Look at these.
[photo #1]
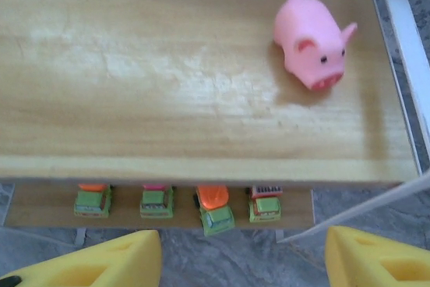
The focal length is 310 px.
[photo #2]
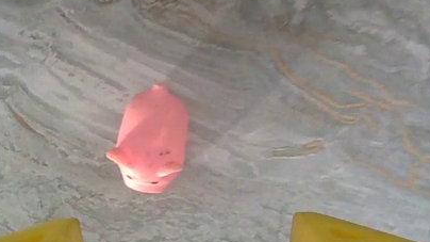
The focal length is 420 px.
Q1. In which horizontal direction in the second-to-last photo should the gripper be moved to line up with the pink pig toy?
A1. right

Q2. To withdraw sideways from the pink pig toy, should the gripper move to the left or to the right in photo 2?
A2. right

